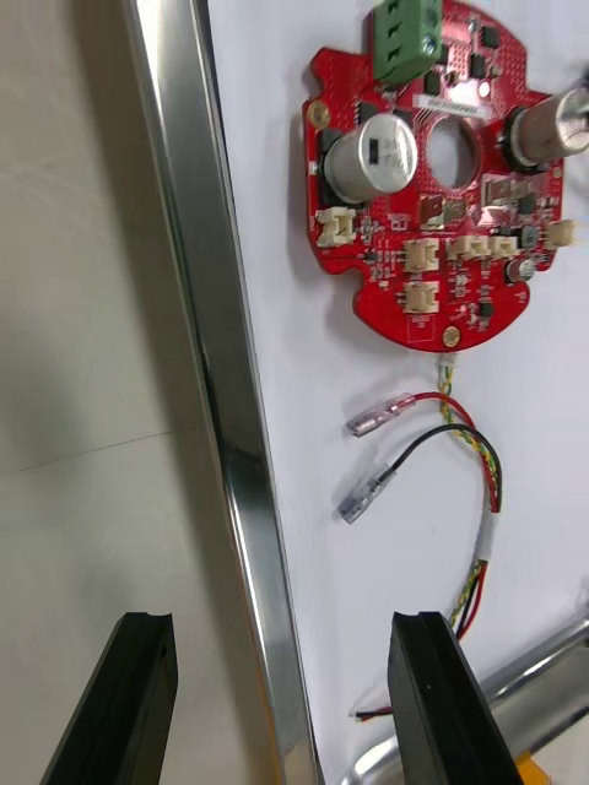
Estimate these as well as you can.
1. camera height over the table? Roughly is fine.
12 centimeters.
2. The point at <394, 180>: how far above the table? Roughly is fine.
2 centimeters.
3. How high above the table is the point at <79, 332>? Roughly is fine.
0 centimeters.
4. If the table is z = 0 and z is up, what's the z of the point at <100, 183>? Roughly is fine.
0 centimeters.
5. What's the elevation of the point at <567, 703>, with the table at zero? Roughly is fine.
3 centimeters.
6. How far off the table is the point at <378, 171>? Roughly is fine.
2 centimeters.
